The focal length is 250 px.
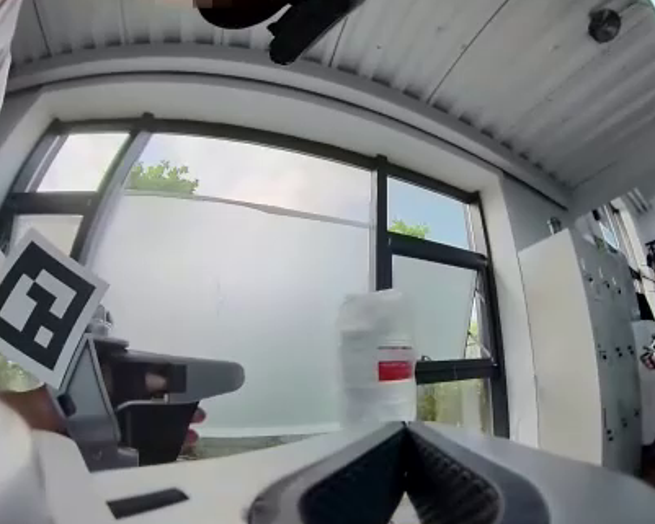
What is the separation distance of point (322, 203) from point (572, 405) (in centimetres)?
192.3

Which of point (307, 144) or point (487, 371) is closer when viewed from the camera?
point (487, 371)

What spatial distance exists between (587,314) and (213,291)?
1979 millimetres

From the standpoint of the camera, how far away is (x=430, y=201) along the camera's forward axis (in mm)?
1902

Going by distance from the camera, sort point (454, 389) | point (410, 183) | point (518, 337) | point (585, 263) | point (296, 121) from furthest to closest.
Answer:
point (410, 183) > point (296, 121) > point (454, 389) > point (518, 337) > point (585, 263)

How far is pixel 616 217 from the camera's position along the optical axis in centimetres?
355.3

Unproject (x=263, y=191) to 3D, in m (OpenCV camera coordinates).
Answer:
(-0.399, -0.432, 1.589)

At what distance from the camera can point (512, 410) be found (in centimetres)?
111.2

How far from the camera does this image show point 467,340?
150.2 cm

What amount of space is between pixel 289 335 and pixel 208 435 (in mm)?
640

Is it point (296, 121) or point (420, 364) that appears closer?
point (420, 364)

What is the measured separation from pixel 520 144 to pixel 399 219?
132.0 centimetres

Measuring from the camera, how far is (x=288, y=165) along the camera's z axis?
170.1cm

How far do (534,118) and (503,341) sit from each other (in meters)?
1.787

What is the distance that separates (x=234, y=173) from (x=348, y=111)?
804 mm

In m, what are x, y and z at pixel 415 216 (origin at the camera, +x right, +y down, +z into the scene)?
(0.644, -0.361, 1.796)

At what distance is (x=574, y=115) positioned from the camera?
1.215 metres

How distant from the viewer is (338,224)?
1.592 metres

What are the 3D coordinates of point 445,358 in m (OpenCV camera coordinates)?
(0.752, 0.630, 1.410)

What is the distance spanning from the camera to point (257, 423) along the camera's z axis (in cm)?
108.3

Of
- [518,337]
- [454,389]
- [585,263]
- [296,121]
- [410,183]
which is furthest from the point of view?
[410,183]

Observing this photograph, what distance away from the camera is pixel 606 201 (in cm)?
145.0
